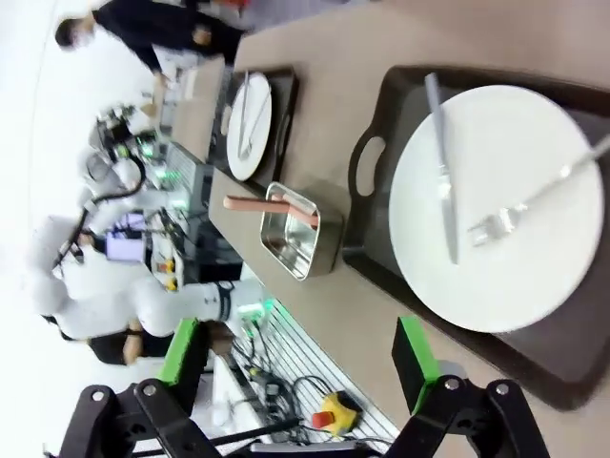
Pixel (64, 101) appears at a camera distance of 315.5 cm.
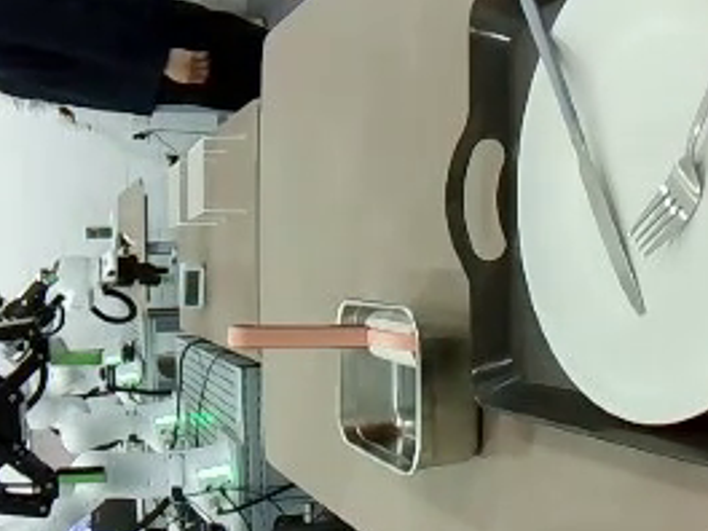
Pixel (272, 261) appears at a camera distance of 128.9 cm.
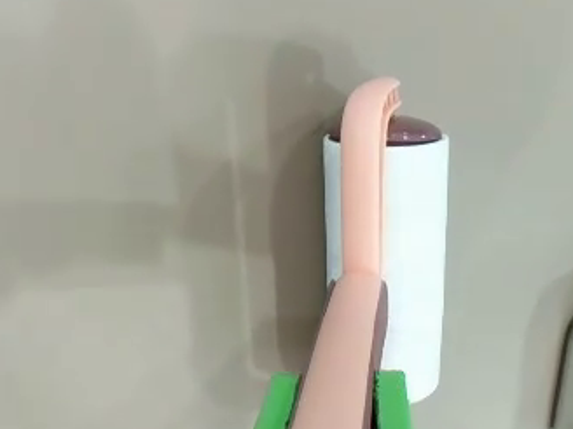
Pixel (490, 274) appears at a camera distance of 33.1 cm.
